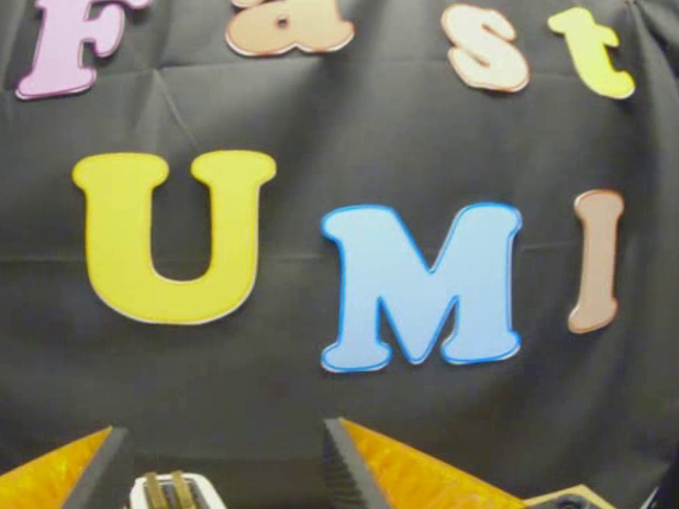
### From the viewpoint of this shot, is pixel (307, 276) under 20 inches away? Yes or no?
no

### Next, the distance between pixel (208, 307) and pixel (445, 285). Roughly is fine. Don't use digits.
fifteen inches

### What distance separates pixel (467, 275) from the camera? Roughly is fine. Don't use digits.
twenty-nine inches

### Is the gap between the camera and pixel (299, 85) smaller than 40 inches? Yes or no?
yes

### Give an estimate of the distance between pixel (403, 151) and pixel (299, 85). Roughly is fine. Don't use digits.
nine inches

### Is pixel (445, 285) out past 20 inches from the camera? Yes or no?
yes

